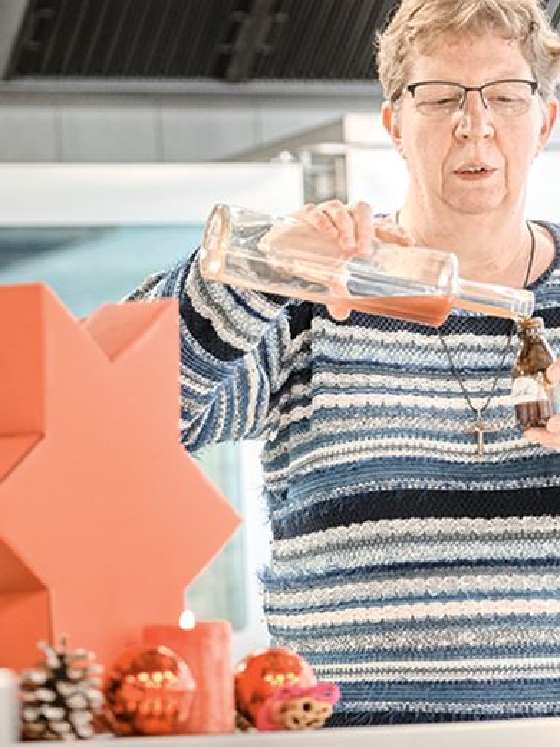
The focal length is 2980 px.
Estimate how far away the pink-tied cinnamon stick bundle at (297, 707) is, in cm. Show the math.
Endpoints: (258, 712), (337, 704)
Real size ≈ 6.3 cm
Apparent size = √((337 − 258)² + (712 − 704)²) = 79 px
Depth = focal length × real size / apparent size = 2980 × 6.3 / 79 = 237.6 cm
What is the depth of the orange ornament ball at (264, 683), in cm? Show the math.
Endpoints: (239, 722), (311, 669)
Real size ≈ 7.0 cm
Apparent size = √((311 − 239)² + (722 − 669)²) = 89 px
Depth = focal length × real size / apparent size = 2980 × 7.0 / 89 = 234.4 cm
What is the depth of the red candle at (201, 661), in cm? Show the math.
Endpoints: (199, 621), (198, 735)
Real size ≈ 8.9 cm
Apparent size = √((199 − 198)² + (735 − 621)²) = 114 px
Depth = focal length × real size / apparent size = 2980 × 8.9 / 114 = 232.6 cm
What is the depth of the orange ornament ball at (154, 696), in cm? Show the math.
Endpoints: (102, 690), (196, 690)
Real size ≈ 7.0 cm
Apparent size = 196 − 102 = 94 px
Depth = focal length × real size / apparent size = 2980 × 7.0 / 94 = 221.9 cm
